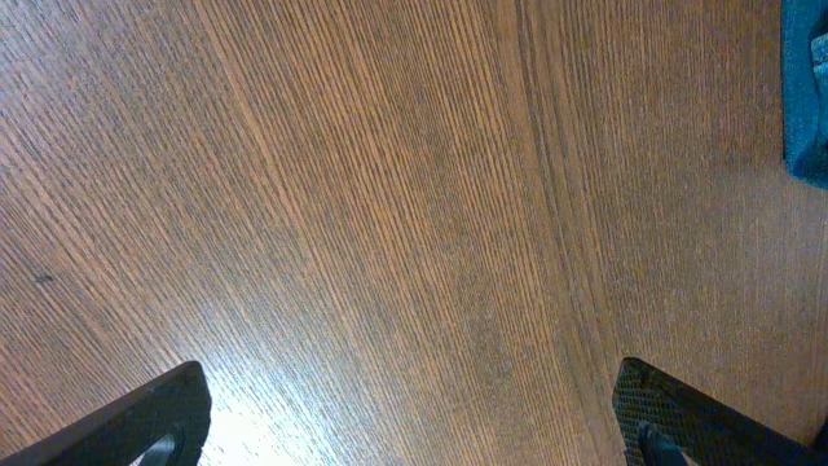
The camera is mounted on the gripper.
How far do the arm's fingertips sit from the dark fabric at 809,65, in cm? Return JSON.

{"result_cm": 24.3}

